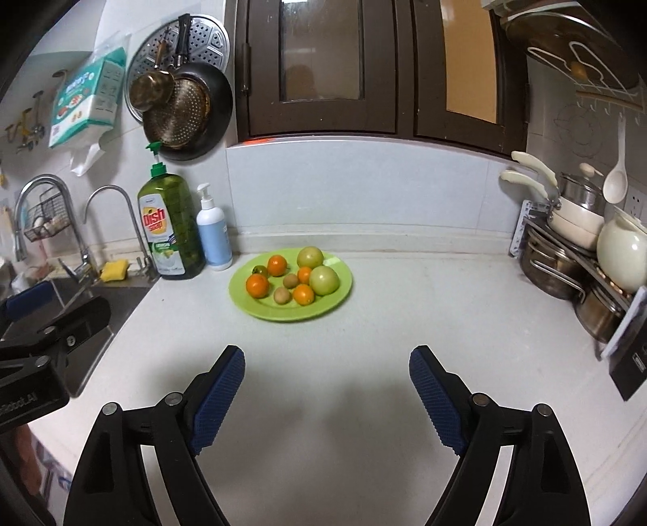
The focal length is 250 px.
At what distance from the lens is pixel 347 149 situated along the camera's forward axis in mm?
457

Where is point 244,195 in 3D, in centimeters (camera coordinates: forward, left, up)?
(51.0, 18.3, 18.3)

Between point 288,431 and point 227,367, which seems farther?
point 288,431

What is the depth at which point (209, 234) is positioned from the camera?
457mm

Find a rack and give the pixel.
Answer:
(573, 254)

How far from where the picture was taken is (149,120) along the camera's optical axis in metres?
0.350

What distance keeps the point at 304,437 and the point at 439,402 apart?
0.205 metres

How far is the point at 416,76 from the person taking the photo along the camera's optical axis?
40.7cm

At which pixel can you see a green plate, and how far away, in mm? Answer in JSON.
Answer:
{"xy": [335, 302], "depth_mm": 393}

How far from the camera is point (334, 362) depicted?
1.041 feet

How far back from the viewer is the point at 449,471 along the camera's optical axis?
180 mm

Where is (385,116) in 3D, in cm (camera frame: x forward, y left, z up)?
(46.9, -13.3, 36.6)

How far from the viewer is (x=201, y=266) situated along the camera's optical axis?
19.94 inches

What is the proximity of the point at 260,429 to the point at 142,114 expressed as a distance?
0.633 m

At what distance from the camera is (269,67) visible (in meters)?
0.401

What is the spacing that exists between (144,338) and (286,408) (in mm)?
283

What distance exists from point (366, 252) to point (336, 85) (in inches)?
15.86

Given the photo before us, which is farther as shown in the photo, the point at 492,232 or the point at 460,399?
the point at 492,232

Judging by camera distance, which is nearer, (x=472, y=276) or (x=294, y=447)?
(x=294, y=447)
